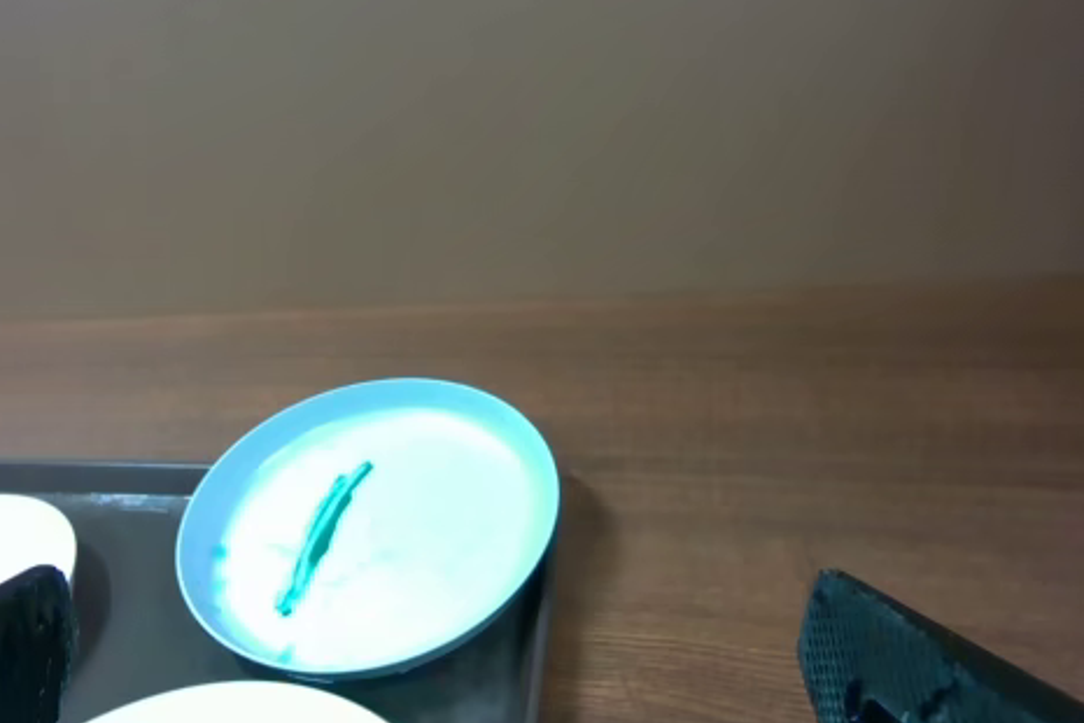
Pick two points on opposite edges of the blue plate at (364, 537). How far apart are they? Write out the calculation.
Physical size ≈ 17.8 cm
Edges: (196, 615), (544, 441)
Apparent size = √((544 − 196)² + (615 − 441)²) = 389 px
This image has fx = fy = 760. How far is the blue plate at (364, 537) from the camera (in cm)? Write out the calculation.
Distance from the camera = focal length × physical size / apparent size = 760 × 17.8 / 389 = 34.8 cm
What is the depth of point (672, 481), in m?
0.397
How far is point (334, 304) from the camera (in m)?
0.671
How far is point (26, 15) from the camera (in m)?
0.598
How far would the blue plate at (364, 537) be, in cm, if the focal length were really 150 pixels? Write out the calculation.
Distance from the camera = focal length × physical size / apparent size = 150 × 17.8 / 389 = 6.9 cm
